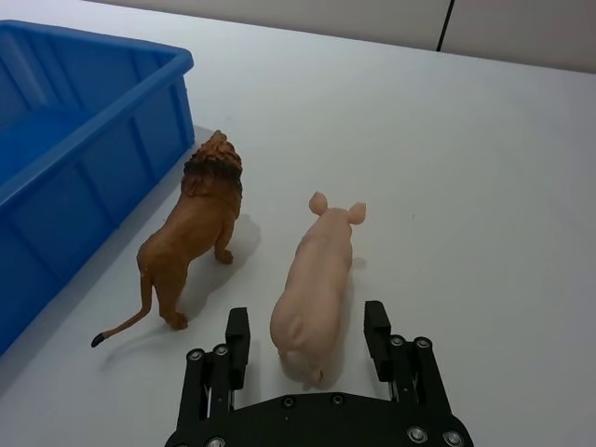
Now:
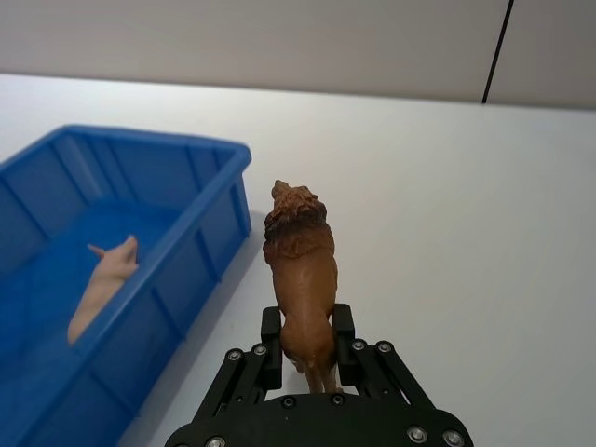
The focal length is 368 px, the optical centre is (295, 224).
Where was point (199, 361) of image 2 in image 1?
[130, 248]
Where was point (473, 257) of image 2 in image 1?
[399, 177]
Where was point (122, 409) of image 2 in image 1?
[47, 276]
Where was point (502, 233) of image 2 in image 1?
[430, 160]
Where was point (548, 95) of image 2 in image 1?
[497, 47]
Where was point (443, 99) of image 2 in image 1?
[401, 44]
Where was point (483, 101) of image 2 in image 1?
[438, 49]
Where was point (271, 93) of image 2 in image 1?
[233, 25]
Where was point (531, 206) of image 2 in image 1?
[461, 140]
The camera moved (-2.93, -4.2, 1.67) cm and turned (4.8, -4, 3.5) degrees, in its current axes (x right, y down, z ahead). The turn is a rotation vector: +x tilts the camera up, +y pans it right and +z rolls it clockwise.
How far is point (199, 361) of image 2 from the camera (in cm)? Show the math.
In image 1: (130, 248)
Lens distortion: small
With the camera's turn undone = (130, 248) rotated by (-4.8, 4, -3.5) degrees = (161, 287)
Parallax in y = 287 - 361 = -74 px
Pixels from centre = 287 - 224 = 63 px
Depth = (focal length × move down - pixels from centre × move ahead) / parallax = (368 × (-4.2) - 63 × 1.67) / (-74) = (-1545.6 - 105.21) / (-74) = -1650.81 / (-74) = 22.3 cm
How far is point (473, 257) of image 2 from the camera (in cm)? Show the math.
In image 1: (399, 177)
Lens distortion: small
With the camera's turn undone = (399, 177) rotated by (-4.8, 4, -3.5) degrees = (424, 200)
Parallax in y = 200 - 257 = -57 px
Pixels from centre = 200 - 224 = -24 px
Depth = (focal length × move down - pixels from centre × move ahead) / parallax = (368 × (-4.2) - (-24) × 1.67) / (-57) = (-1545.6 - (-40.08)) / (-57) = -1505.52 / (-57) = 26.4 cm
